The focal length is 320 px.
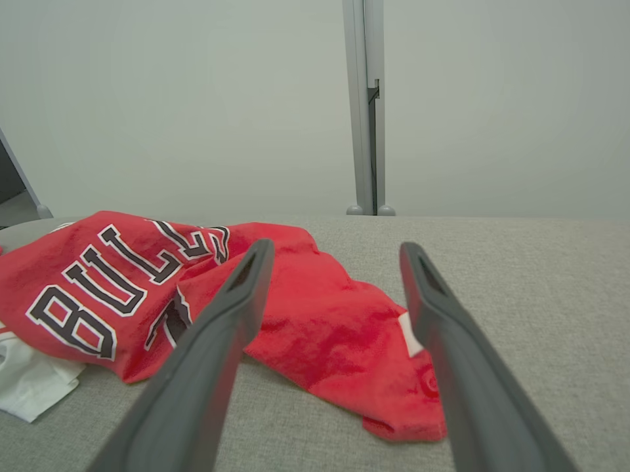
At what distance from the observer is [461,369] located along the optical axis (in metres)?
0.06

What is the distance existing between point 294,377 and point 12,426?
0.19 meters

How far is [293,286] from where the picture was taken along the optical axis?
0.734ft

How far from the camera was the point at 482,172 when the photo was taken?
60.2 centimetres

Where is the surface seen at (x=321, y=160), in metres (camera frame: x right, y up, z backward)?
(0.015, 0.161, -0.686)

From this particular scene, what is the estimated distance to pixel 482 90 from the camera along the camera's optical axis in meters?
0.53

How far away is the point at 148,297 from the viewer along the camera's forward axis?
0.769 ft

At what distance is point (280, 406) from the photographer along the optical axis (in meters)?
0.20

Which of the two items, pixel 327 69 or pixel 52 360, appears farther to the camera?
pixel 327 69

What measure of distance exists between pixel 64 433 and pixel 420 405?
0.22 metres

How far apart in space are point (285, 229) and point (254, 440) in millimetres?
169

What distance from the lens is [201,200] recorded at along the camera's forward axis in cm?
82.5

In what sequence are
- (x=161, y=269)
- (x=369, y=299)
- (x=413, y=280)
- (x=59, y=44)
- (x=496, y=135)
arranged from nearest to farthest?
(x=413, y=280), (x=369, y=299), (x=161, y=269), (x=496, y=135), (x=59, y=44)

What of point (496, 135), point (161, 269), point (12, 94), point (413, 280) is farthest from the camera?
point (12, 94)

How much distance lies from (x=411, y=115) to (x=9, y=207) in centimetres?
212.7

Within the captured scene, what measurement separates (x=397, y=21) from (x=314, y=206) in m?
0.40

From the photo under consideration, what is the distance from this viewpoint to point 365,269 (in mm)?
300

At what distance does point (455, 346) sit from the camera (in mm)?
68

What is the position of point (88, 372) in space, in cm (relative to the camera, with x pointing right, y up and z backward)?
(-16.2, -9.8, -23.7)

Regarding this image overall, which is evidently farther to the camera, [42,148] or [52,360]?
[42,148]

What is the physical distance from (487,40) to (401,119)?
7.30 inches

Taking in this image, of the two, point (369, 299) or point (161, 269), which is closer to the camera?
point (369, 299)

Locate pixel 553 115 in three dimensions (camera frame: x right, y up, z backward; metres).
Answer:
(0.415, 0.211, -0.519)
